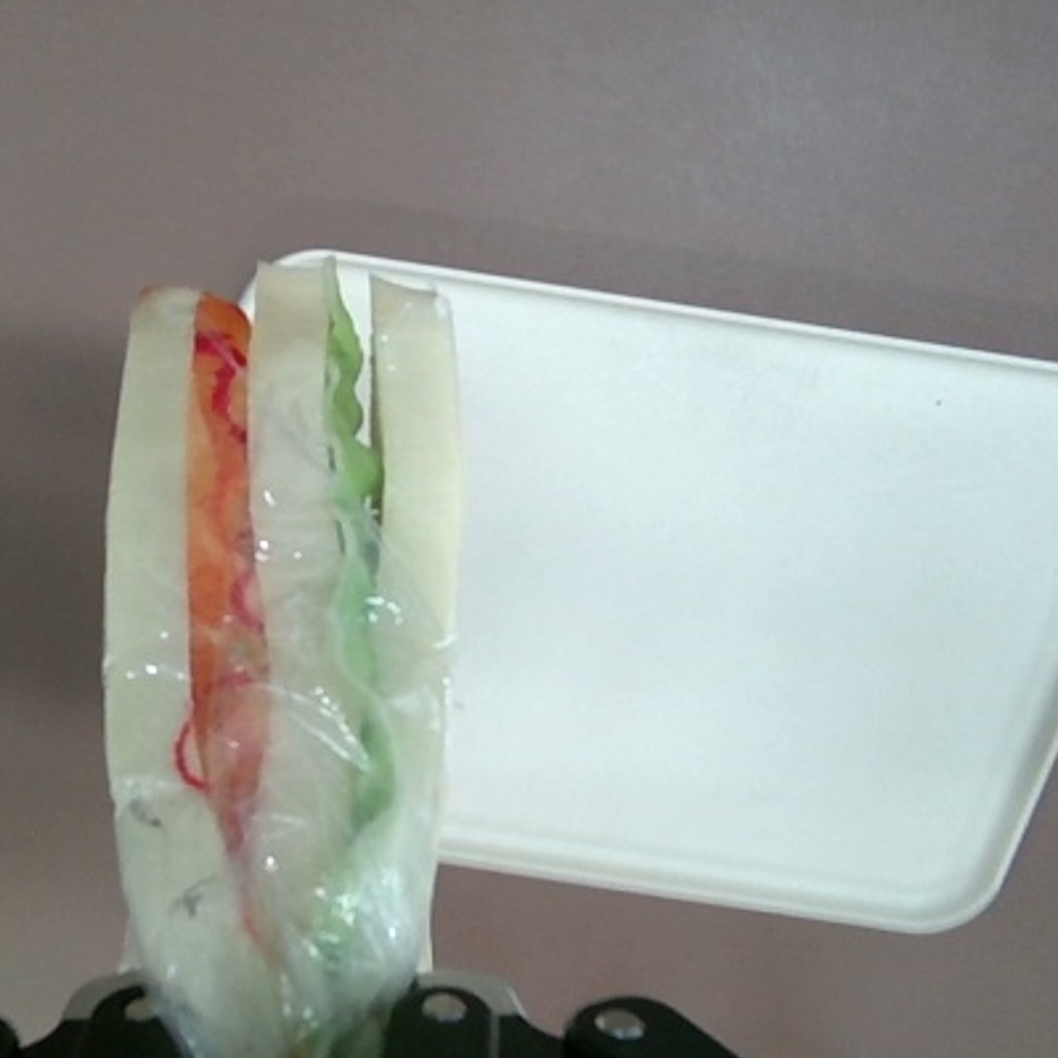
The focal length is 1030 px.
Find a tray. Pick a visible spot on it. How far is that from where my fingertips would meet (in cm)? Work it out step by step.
Where the fingertips would meet: at (304, 926), depth ≈ 16.3 cm
Tray: at (799, 637), depth ≈ 45.2 cm
Ahead = object depth - fingertip depth = 45.2 - 16.3 = 28.9 cm
Right of the fingertips ≈ 19.7 cm
Down from the fingertips ≈ -3.5 cm
Total distance = √(ahead² + right² + down²) = √(28.9² + 19.7² + (-3.5)²) = 35.2 cm
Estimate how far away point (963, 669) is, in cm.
45.3
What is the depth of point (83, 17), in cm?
38.7
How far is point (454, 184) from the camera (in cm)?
39.9
